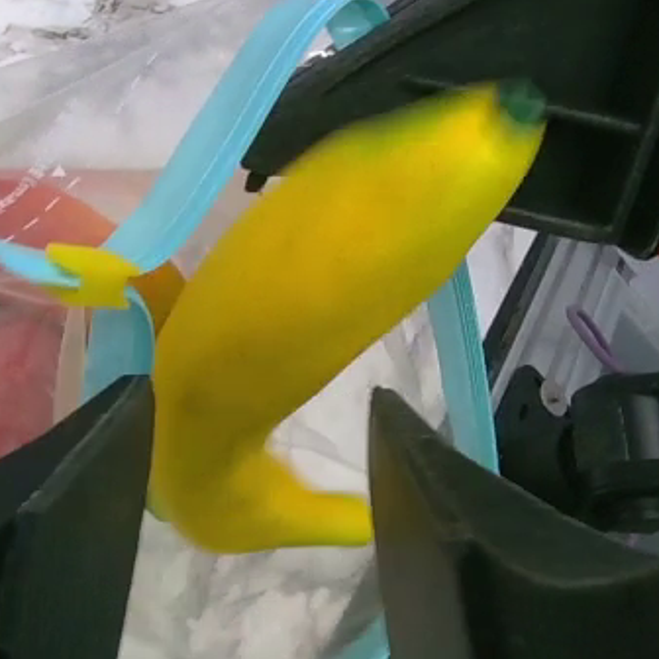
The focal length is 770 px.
Which of the blue zipper at pixel (x=232, y=106) and the yellow banana at pixel (x=320, y=283) has the smaller distance to the fingertips?
yellow banana
